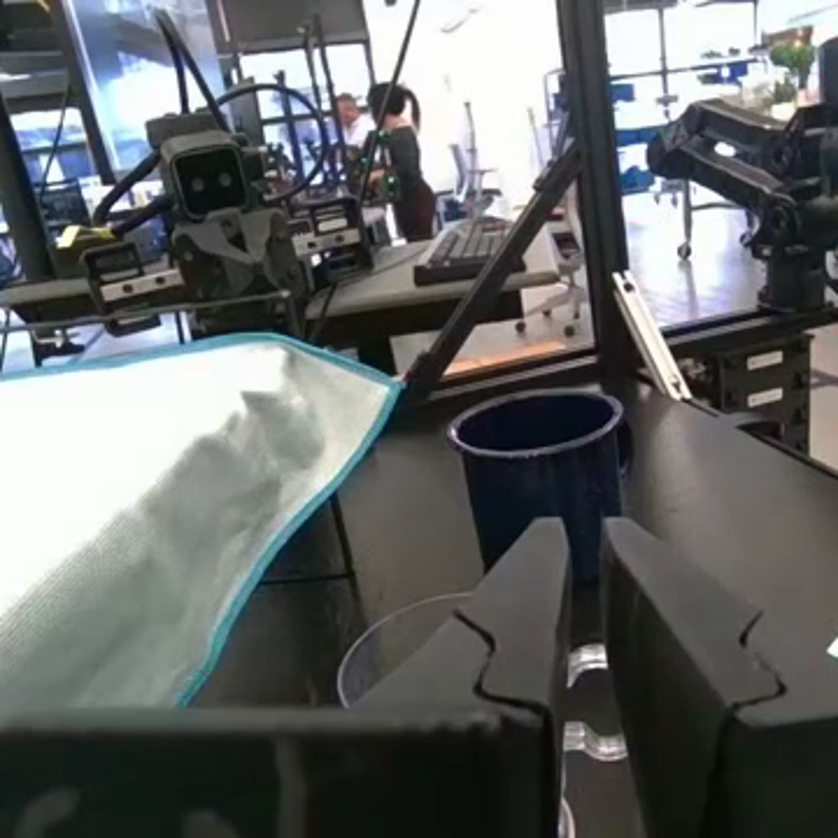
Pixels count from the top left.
fingertips to the black mug along approach axis - 26.7 centimetres
